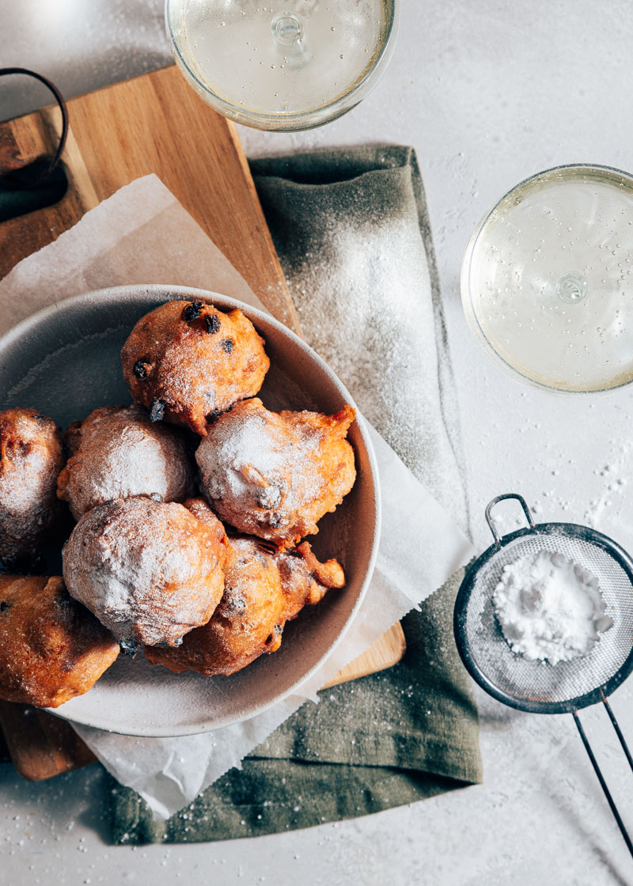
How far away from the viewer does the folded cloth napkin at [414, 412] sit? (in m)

~0.533 metres

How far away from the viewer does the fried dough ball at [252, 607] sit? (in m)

~0.424 metres

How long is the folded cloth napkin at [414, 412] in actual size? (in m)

~0.343 metres

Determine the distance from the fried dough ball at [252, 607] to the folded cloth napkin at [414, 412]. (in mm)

~156 millimetres

